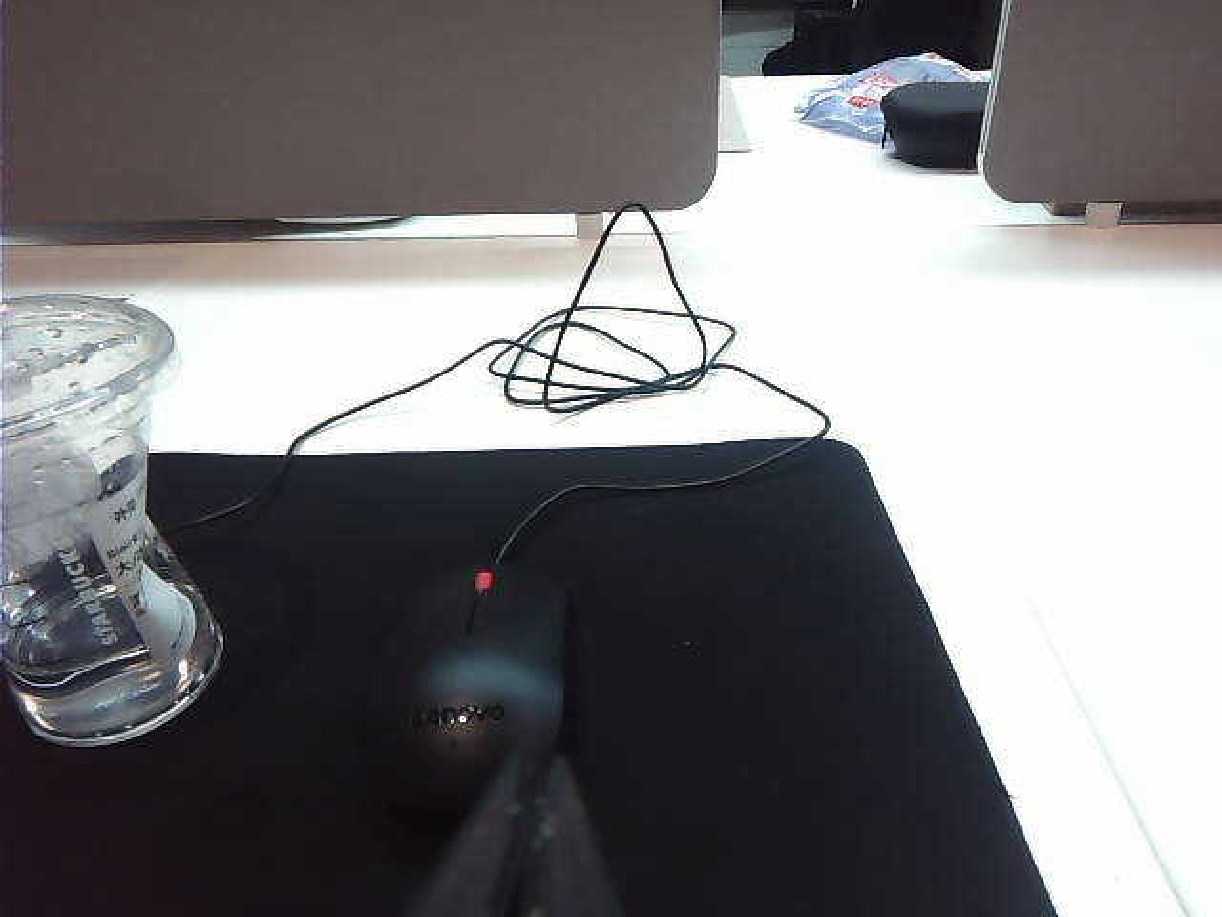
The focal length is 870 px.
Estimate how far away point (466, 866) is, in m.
0.080
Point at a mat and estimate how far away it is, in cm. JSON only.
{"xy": [764, 652], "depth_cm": 30.2}
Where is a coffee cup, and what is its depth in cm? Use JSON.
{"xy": [86, 526], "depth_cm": 23.7}
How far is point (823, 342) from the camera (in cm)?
51.9
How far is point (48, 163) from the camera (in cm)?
69.0
